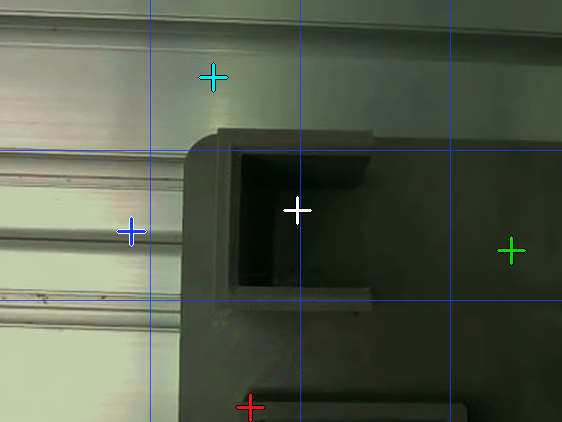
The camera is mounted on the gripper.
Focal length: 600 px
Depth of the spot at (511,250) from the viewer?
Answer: about 0.160 meters
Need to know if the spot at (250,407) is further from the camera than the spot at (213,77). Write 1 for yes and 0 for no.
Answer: 0
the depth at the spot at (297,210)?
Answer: about 0.164 meters
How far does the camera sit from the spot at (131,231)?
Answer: about 0.172 meters
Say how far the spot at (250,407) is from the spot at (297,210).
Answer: about 0.054 meters
